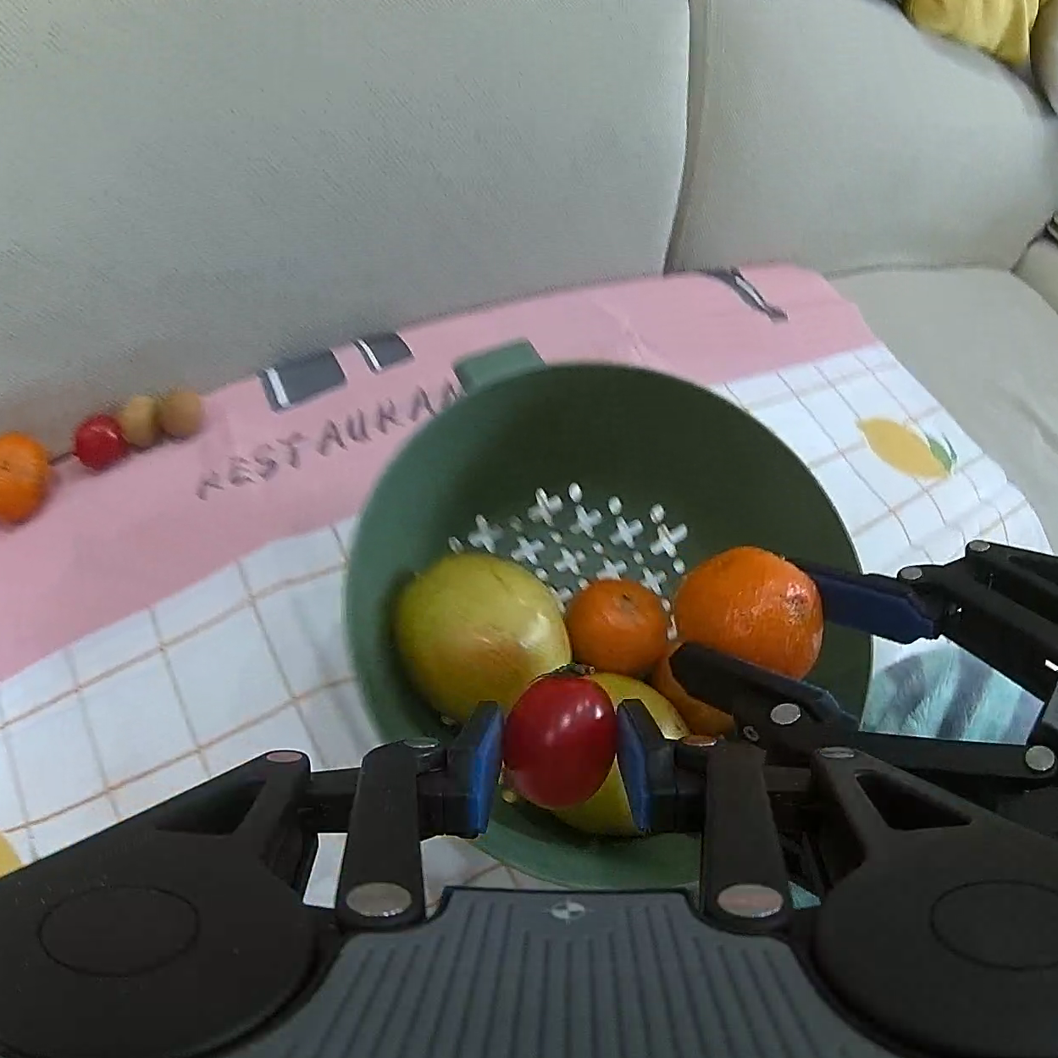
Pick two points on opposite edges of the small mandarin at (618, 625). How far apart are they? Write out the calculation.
Actual span ≈ 3.8 cm
Edges: (609, 672), (627, 580)
Span in pixels = √((627 - 609)² + (672 - 580)²) = 94 px
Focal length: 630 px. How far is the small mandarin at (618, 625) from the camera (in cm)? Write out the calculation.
Distance from the camera = focal length × actual span / span in pixels = 630 × 3.8 / 94 = 25.5 cm
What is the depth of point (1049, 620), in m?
0.132
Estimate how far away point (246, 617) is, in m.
0.242
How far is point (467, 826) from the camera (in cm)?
9.3
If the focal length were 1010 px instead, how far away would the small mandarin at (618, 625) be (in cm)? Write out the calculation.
Distance from the camera = focal length × actual span / span in pixels = 1010 × 3.8 / 94 = 40.8 cm
